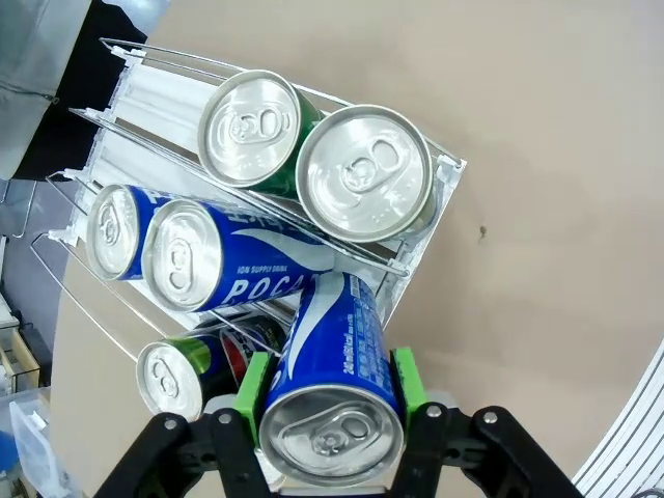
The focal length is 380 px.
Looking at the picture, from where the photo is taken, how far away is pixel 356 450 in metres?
0.117

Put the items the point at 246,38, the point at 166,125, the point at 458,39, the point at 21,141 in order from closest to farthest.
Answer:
the point at 458,39, the point at 246,38, the point at 166,125, the point at 21,141

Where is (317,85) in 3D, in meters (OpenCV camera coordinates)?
(-0.013, -0.137, 0.288)

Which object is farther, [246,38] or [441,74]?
[246,38]

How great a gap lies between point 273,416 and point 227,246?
0.251 ft

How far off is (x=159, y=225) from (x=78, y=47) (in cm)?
45.8

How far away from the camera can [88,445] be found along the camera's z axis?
0.406 meters

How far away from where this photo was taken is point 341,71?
0.923 feet

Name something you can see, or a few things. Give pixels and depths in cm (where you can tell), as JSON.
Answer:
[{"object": "dispenser", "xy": [440, 198]}, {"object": "dark can", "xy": [172, 378], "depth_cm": 18.7}]

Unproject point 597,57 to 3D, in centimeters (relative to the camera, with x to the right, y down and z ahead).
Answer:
(21.4, -15.8, 21.9)

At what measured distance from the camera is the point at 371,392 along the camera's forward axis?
112 mm

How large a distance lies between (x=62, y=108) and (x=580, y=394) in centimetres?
70.0

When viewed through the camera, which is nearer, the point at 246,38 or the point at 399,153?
the point at 399,153

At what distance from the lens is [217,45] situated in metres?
0.316

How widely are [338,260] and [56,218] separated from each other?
2.093m

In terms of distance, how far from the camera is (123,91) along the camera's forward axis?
1.133 feet

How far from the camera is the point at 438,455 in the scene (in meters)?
0.085

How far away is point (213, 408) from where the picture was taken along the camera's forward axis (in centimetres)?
10.9
